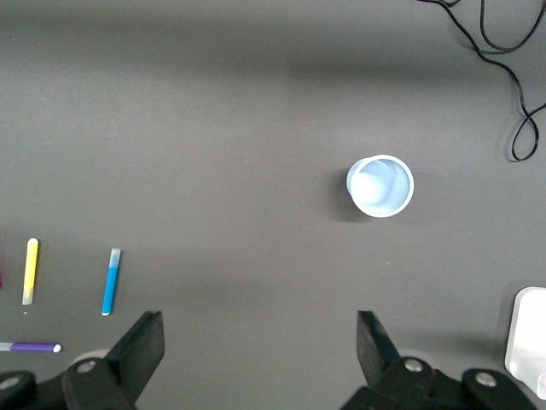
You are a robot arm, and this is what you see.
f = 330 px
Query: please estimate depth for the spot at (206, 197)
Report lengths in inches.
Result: 23.5
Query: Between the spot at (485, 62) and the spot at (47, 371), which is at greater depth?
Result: spot at (47, 371)
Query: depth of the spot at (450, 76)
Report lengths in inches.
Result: 21.5
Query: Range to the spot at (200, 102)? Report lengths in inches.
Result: 22.9
